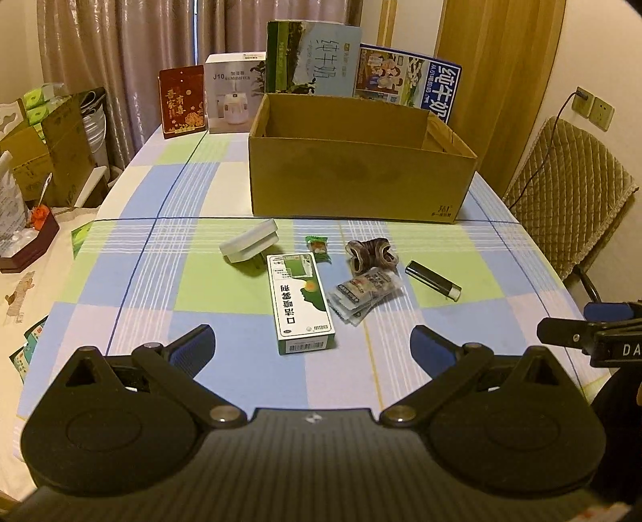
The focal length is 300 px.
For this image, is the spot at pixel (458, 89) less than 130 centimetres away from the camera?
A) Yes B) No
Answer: A)
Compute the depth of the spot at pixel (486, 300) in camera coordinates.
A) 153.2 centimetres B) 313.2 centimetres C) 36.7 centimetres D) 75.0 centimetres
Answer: C)
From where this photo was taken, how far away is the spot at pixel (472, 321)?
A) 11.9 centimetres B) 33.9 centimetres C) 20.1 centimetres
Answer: B)
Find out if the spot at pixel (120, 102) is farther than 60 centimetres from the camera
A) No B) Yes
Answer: B)
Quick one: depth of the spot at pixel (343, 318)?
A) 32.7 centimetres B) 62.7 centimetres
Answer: A)
